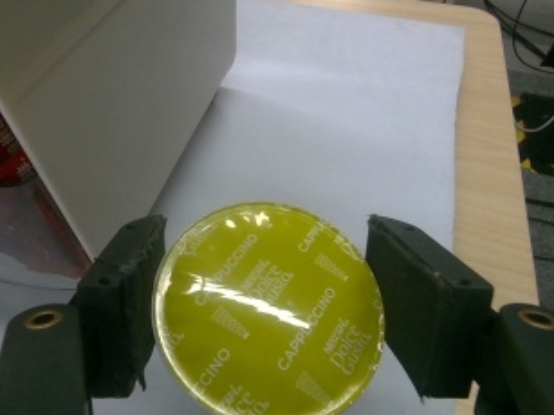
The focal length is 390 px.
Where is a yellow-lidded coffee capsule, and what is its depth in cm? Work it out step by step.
Pixel: (269, 323)
Opposite edges: (185, 233), (352, 400)
Span in pixels = √((352 - 185)² + (400 - 233)²) = 236 px
Physical span ≈ 4.9 cm
Depth = focal length · physical span / span in pixels = 390 · 4.9 / 236 = 8.1 cm
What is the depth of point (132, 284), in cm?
7.5
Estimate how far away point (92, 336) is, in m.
0.07
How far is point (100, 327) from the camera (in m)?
0.07
